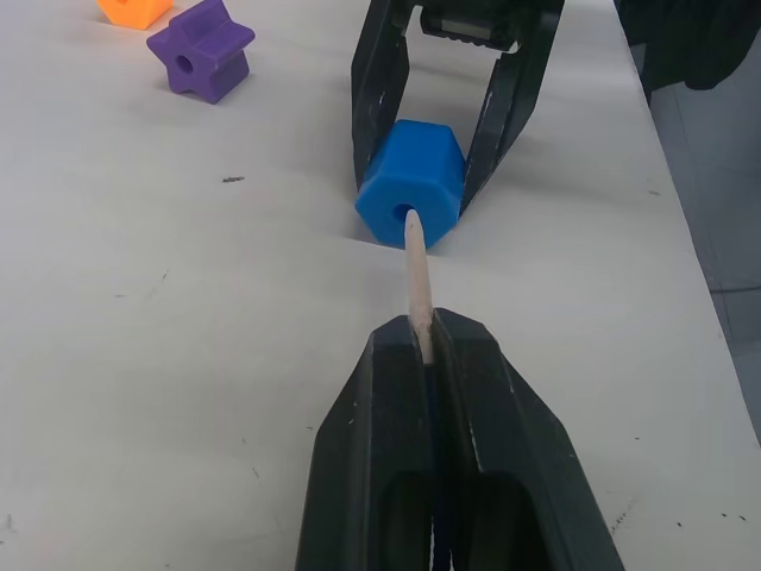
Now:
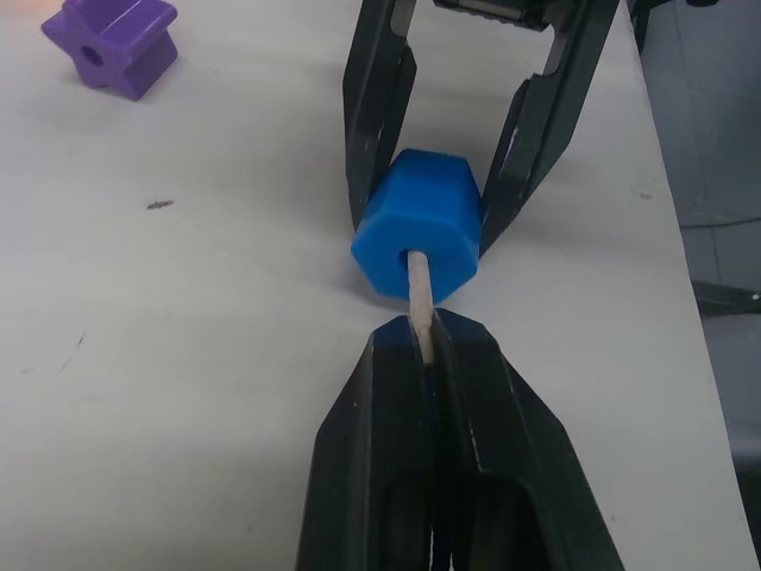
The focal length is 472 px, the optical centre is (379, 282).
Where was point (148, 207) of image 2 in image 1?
[223, 180]
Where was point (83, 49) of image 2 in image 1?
[178, 58]
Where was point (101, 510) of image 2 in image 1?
[181, 404]
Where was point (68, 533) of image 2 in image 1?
[152, 420]
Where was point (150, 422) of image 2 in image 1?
[224, 339]
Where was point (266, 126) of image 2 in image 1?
[324, 127]
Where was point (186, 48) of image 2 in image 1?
[256, 68]
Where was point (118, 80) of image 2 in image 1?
[202, 85]
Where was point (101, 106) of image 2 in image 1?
[185, 106]
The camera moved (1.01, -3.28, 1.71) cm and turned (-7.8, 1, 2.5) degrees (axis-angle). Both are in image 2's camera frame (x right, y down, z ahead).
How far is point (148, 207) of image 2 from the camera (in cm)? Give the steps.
Match in image 1: (223, 180)
Lens distortion: small
With the camera's turn undone = (223, 180) rotated by (7.8, -1, -2.5) degrees = (202, 117)
Disparity in y = 117 - 207 = -90 px
Pixels from centre = 117 - 282 = -165 px
Depth = (focal length * move down - pixels from centre * move ahead) / disparity = (472 * (-3.28) - (-165) * 1.71) / (-90) = (-1548.16 - (-282.15)) / (-90) = -1266.01 / (-90) = 14.1 cm
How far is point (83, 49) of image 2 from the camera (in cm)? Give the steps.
Match in image 1: (178, 58)
Lens distortion: small
With the camera's turn undone = (178, 58) rotated by (7.8, -1, -2.5) degrees = (140, -19)
Disparity in y = -19 - 49 = -68 px
Pixels from centre = -19 - 282 = -301 px
Depth = (focal length * move down - pixels from centre * move ahead) / disparity = (472 * (-3.28) - (-301) * 1.71) / (-68) = (-1548.16 - (-514.71)) / (-68) = -1033.45 / (-68) = 15.2 cm
